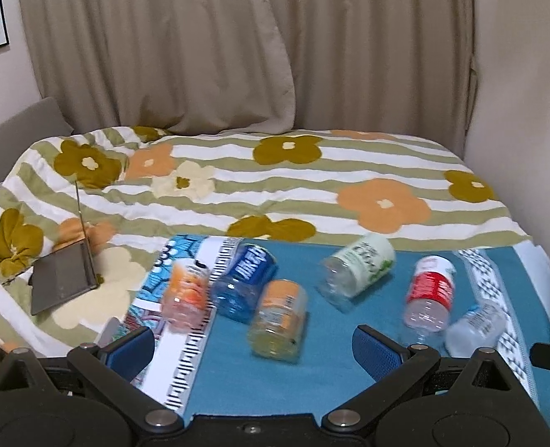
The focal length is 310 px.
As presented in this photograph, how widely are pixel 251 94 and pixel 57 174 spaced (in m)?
0.89

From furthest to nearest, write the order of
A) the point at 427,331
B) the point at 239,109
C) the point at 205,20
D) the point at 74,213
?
1. the point at 239,109
2. the point at 205,20
3. the point at 74,213
4. the point at 427,331

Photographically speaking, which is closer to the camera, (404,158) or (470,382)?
(470,382)

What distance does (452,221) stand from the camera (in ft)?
2.63

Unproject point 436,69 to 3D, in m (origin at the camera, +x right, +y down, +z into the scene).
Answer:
(0.779, -0.757, 1.214)

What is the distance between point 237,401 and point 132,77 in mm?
1518

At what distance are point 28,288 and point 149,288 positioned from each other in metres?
0.57

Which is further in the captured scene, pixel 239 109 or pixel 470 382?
pixel 239 109

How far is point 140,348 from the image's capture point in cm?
11.7

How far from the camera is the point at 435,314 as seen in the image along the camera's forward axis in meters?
0.32

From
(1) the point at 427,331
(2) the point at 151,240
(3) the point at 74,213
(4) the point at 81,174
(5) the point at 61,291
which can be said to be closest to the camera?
(1) the point at 427,331

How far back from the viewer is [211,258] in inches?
18.97

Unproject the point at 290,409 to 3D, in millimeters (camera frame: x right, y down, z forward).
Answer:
(20, 197, 289)

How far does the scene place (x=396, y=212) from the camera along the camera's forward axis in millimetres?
858

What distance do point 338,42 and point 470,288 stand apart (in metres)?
1.23

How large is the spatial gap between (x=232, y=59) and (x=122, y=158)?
65.2 centimetres

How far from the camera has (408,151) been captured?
3.791 ft

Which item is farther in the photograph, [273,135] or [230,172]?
[273,135]

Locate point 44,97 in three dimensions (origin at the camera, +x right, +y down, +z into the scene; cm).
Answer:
(-123.6, -74.5, 125.2)

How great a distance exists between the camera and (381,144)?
3.902 feet

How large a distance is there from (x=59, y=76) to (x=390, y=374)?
1.82m

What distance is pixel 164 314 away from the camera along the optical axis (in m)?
0.35

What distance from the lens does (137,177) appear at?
1.14m
